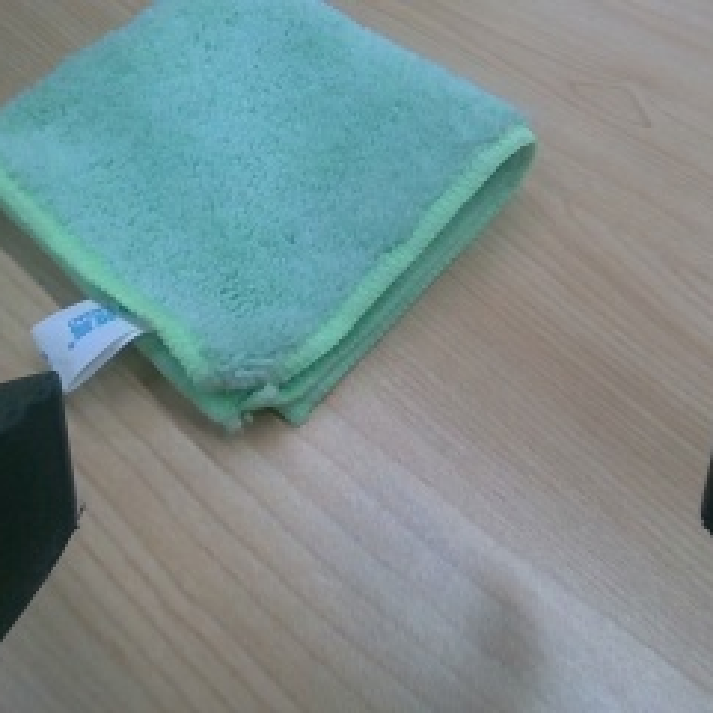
- How far is it from the tag near x=78, y=340 over to the cloth near x=242, y=179? Tell me briefly.
- Best guess: 6.4 cm.
- Judging by the image, how wide do you think the tag near x=78, y=340 is? Tell me briefly.
- It's about 2.0 cm across.
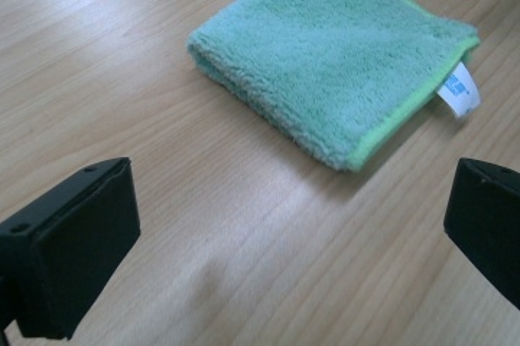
- How far is it from the cloth near x=334, y=68 over to the tag near x=461, y=90? Tell me briefly.
- Best guess: 6.7 cm.
